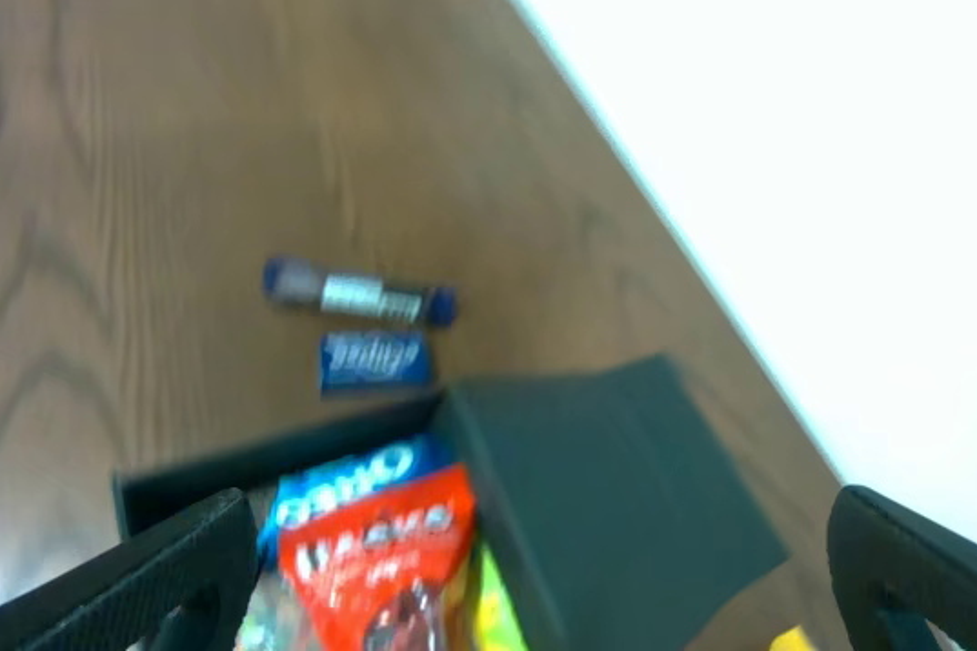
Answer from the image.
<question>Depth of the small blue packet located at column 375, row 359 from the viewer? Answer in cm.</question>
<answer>43.0 cm.</answer>
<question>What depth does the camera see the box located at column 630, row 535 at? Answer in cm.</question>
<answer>40.3 cm.</answer>
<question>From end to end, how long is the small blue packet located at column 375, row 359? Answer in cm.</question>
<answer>7.6 cm.</answer>
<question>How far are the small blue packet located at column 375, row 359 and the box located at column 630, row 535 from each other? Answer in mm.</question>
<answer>218 mm.</answer>
